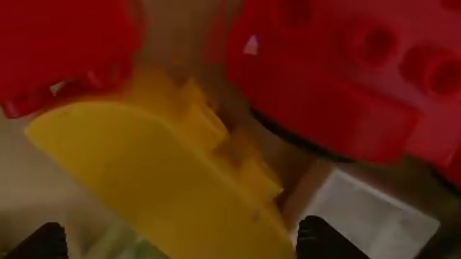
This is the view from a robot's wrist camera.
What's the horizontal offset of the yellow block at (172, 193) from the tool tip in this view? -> 0.002 m to the left
